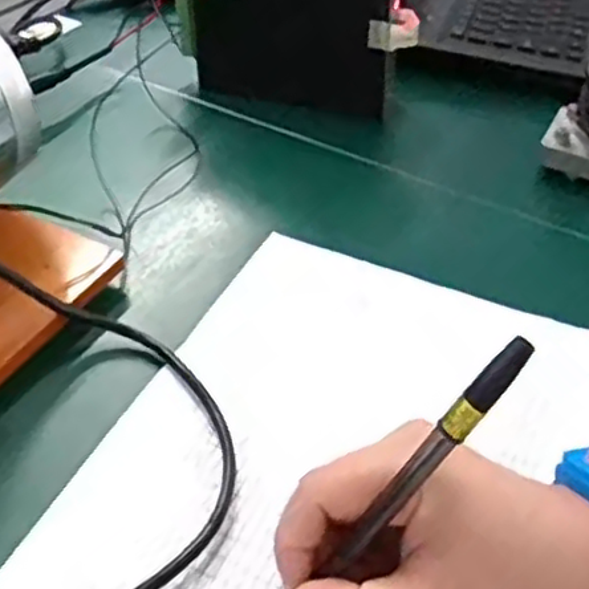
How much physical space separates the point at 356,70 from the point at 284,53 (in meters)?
0.06

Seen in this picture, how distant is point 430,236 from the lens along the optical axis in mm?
616

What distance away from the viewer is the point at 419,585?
294mm

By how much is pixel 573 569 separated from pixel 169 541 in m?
0.16

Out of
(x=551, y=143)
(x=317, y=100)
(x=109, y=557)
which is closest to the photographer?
(x=109, y=557)

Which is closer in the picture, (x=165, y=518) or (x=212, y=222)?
(x=165, y=518)

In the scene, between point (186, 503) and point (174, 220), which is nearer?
point (186, 503)

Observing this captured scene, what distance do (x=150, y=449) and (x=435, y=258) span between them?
1.005 ft

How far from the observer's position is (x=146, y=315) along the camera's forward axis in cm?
45.4

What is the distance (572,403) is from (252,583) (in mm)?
204

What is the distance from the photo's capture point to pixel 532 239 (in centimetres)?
55.9

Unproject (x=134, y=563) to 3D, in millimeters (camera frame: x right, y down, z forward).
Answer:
(-66, 110, 346)

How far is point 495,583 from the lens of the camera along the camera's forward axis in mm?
300

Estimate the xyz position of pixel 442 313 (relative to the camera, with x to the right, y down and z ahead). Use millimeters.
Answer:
(86, 11, 485)

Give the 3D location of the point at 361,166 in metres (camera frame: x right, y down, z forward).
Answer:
(0.049, -0.095, 0.612)

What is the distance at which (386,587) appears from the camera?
29.5cm

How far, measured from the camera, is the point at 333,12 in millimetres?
585

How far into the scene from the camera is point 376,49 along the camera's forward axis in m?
0.59

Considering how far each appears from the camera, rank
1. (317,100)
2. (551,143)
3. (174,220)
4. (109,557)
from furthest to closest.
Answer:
(317,100), (551,143), (174,220), (109,557)

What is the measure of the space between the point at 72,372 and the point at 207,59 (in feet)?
1.01

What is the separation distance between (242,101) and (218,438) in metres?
0.34

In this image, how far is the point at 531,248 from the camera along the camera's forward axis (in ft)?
1.86
